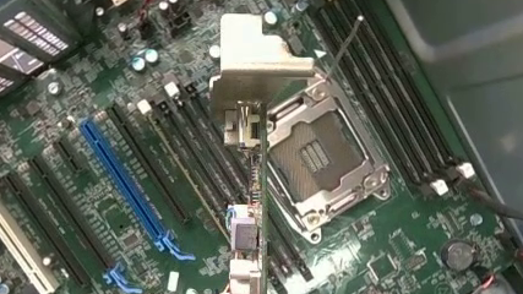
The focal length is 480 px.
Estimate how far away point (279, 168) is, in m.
0.322
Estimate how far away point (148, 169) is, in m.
0.312
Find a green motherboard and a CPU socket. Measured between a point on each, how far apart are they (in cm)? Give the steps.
Green motherboard: at (344, 290), depth ≈ 33.8 cm
CPU socket: at (328, 165), depth ≈ 32.3 cm
Difference across the image ≈ 8.8 cm
Depth difference = 33.8 - 32.3 = 1.5 cm
Distance = √(difference across the image² + depth difference²) = √(8.8² + 1.5²) = 8.9 cm
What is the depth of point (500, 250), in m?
0.339
